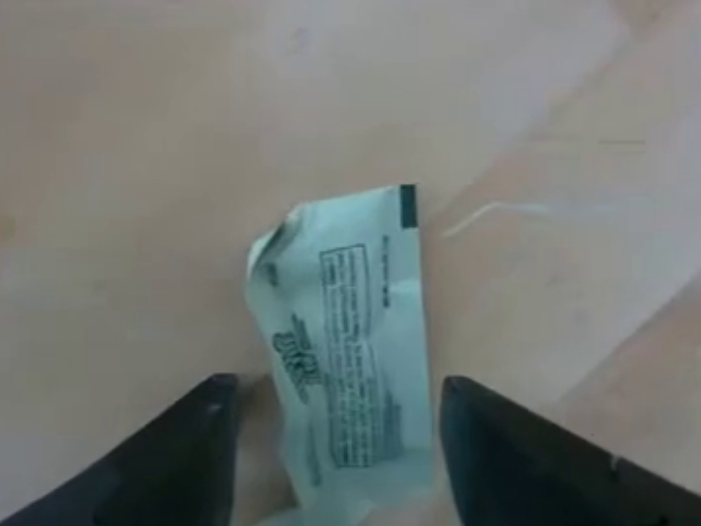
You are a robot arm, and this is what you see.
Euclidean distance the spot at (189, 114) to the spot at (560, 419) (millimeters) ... 86
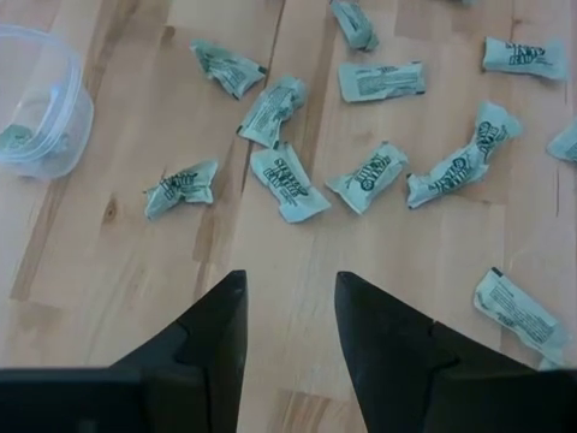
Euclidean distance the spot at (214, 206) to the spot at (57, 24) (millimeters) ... 197
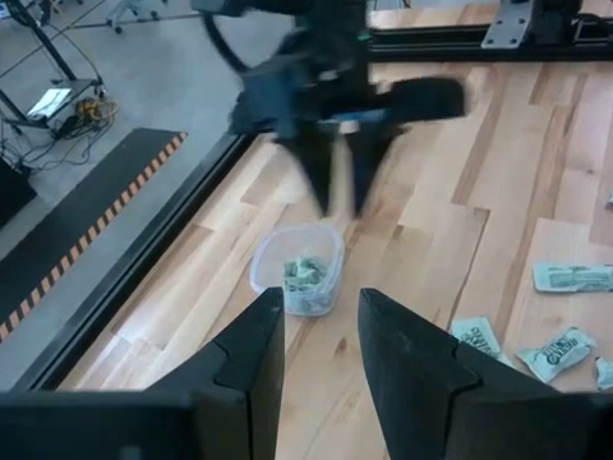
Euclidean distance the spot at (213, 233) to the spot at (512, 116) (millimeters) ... 403
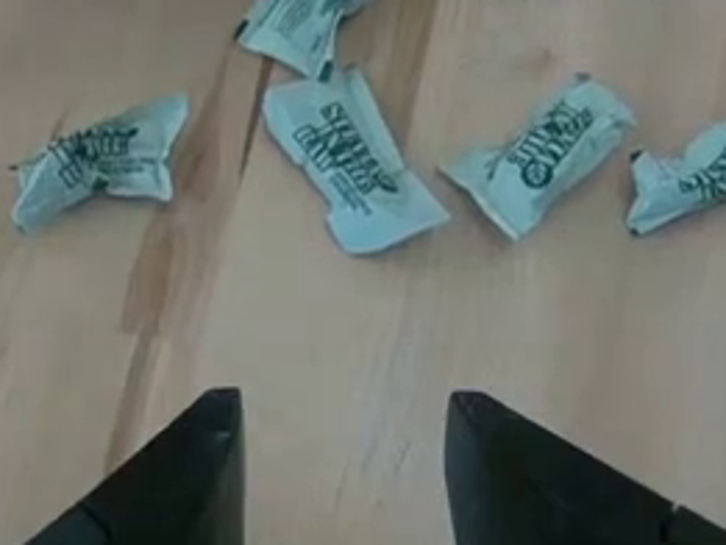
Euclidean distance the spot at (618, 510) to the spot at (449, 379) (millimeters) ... 170
